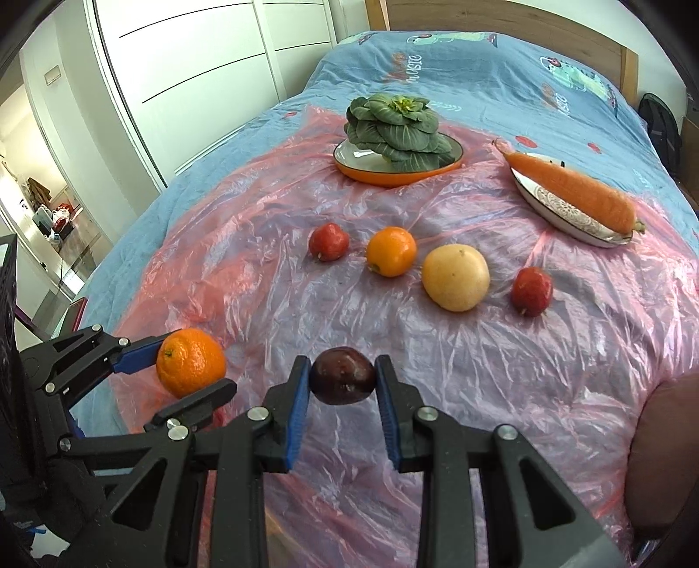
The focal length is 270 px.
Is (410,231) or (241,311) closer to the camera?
(241,311)

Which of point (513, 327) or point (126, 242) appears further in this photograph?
point (126, 242)

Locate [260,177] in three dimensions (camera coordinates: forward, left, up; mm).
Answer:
(339, 114, 161)

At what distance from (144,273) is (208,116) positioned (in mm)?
874

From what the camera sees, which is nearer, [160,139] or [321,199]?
[321,199]

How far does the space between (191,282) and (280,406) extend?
0.18 meters

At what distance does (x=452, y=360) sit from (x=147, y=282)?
0.975 feet

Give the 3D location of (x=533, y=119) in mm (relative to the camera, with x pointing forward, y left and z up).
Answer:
(407, -448, 404)

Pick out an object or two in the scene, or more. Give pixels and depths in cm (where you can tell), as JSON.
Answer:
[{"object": "yellow apple", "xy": [454, 277], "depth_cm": 17.1}, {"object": "dark plum", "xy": [343, 375], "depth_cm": 10.5}, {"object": "carrot", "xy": [572, 190]}, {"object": "red fruit", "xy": [329, 242], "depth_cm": 22.0}, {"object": "orange dish", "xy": [395, 178], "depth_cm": 26.6}, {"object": "leafy green vegetable", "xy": [395, 127], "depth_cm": 26.3}]

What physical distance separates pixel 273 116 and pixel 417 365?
695 millimetres

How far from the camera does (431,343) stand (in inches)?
6.56

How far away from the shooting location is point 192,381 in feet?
0.41

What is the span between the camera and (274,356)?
7.14 inches

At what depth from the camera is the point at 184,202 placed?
14.32 inches

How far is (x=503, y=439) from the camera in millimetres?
61

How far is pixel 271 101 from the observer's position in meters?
0.98

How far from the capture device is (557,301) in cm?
15.9

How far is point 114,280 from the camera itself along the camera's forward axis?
0.30 m
